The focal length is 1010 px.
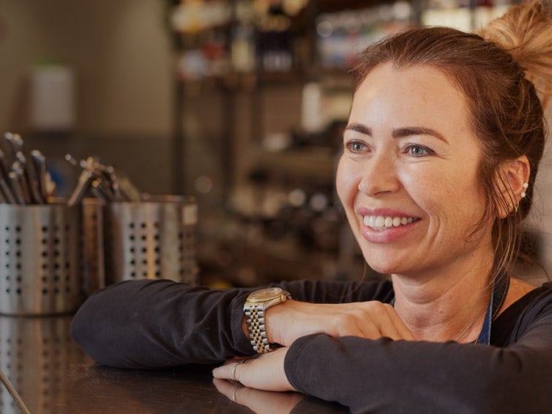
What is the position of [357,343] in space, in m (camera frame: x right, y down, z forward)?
(0.09, 0.15, 1.14)

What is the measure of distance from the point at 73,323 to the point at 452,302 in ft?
1.86

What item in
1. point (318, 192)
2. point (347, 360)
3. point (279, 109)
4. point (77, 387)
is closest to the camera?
point (347, 360)

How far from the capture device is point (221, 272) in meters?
6.29

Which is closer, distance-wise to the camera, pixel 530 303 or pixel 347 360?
pixel 347 360

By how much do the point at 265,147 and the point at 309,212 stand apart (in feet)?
3.40

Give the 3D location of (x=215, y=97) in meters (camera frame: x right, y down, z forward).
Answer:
(-0.46, -0.84, 7.77)

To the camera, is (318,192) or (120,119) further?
(120,119)

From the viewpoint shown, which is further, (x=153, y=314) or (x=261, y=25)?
(x=261, y=25)

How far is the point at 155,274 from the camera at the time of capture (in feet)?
6.08

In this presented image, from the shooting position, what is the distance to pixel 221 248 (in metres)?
6.58

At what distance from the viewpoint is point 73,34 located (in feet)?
24.5

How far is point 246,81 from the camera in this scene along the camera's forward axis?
6.71m

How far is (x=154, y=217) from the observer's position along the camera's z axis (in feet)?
6.08

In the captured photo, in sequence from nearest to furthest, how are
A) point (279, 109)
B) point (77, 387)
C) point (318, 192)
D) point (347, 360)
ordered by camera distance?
point (347, 360), point (77, 387), point (318, 192), point (279, 109)

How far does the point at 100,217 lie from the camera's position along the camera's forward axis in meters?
1.89

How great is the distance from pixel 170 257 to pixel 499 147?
70 cm

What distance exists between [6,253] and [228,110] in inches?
232

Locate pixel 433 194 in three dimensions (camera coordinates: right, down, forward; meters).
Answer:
(0.21, -0.02, 1.35)

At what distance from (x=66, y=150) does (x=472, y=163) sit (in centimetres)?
633

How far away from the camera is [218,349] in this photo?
1.33m

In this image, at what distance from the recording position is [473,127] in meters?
1.39

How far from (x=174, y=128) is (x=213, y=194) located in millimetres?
589
